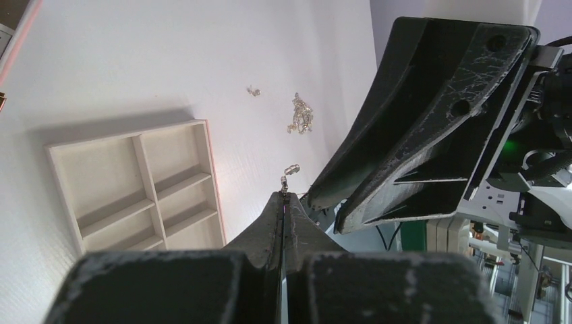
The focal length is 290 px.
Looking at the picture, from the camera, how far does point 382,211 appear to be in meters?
0.155

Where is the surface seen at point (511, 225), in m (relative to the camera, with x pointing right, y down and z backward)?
(0.334, 0.093, -0.428)

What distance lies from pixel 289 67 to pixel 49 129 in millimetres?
362

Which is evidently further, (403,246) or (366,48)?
(403,246)

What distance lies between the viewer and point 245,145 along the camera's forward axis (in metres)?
0.467

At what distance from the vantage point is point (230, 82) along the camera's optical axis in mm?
430

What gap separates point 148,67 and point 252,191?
0.803 feet

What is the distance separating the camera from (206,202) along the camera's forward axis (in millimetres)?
415

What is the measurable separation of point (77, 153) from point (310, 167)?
16.04 inches

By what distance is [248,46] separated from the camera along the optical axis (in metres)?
0.447

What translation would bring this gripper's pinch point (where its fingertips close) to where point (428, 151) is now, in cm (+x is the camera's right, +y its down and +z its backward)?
(7.8, -2.4, -0.7)

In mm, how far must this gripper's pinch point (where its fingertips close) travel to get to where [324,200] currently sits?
25

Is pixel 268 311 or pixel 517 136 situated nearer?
pixel 268 311

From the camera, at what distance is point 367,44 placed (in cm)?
72.3

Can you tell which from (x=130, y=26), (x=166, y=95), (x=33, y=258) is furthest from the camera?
(x=166, y=95)

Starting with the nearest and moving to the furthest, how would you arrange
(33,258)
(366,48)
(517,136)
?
(517,136) → (33,258) → (366,48)

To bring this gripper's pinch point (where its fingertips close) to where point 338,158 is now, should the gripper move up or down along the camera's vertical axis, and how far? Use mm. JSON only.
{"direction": "up", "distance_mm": 20}

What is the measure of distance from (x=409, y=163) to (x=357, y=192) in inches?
1.22

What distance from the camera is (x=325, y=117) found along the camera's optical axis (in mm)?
622

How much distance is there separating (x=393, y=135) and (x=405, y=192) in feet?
0.109

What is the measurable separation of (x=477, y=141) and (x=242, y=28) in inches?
15.00

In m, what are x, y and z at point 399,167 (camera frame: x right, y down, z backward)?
(0.054, 0.002, -0.140)

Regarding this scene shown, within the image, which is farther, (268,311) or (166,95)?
(166,95)

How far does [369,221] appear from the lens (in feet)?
0.498

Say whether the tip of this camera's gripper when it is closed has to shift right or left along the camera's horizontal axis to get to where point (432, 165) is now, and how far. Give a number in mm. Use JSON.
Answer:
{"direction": "right", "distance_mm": 83}

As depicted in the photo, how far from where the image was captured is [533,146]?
0.710ft

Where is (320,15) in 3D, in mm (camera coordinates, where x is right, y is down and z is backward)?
(64, -290, -566)
